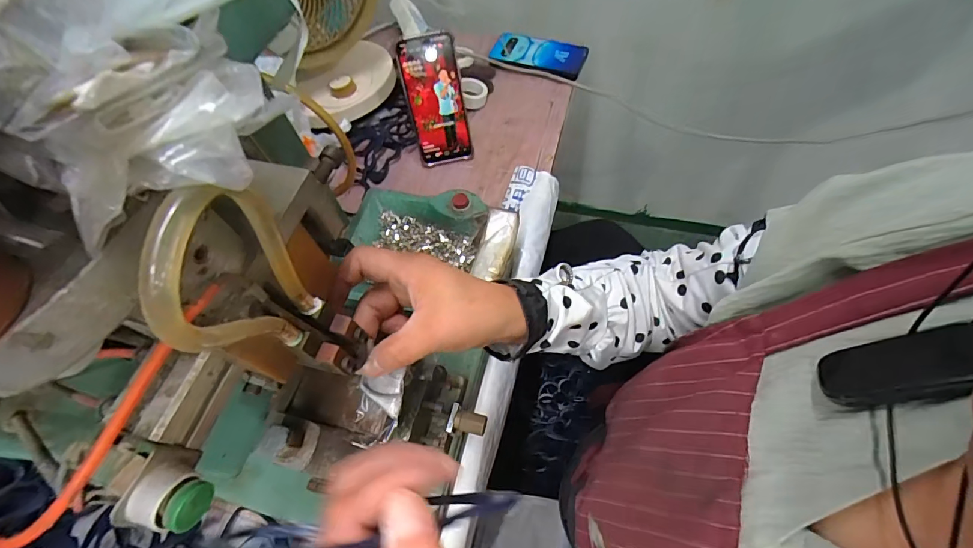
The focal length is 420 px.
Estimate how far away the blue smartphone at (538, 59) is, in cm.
71.5
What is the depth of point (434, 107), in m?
0.577
